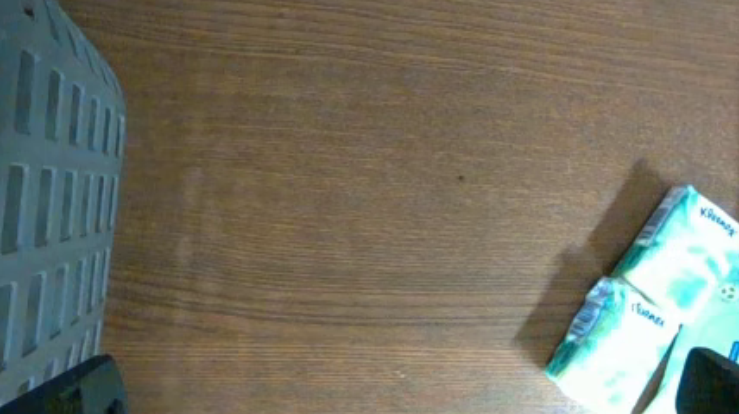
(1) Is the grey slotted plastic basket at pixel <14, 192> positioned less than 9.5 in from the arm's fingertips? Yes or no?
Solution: yes
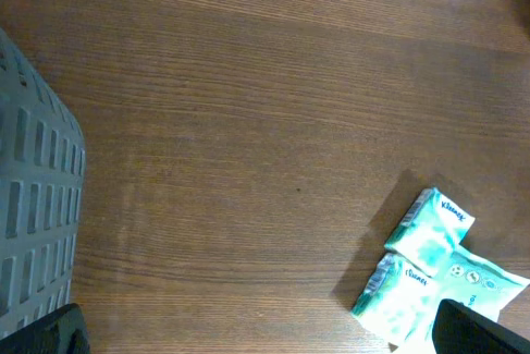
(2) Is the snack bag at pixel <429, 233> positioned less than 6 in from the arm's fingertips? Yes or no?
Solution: no
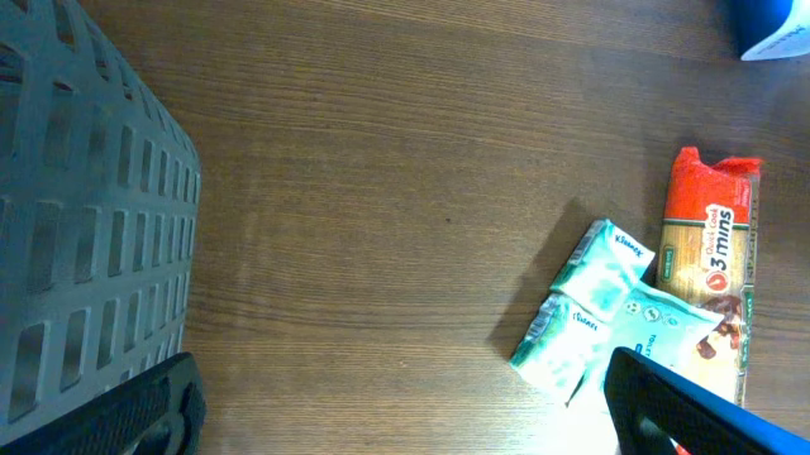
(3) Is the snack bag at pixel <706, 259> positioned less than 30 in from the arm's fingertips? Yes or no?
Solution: yes
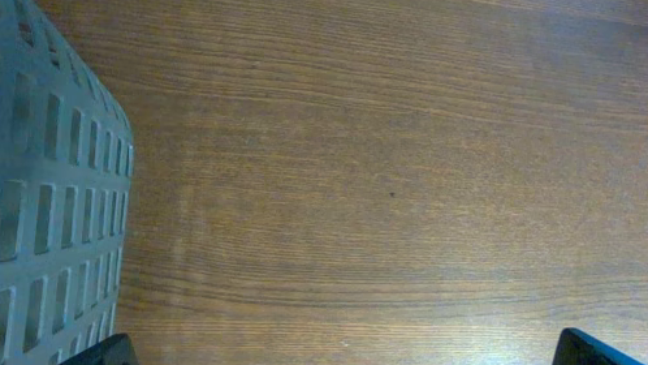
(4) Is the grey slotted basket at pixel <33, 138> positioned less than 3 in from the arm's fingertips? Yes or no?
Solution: no
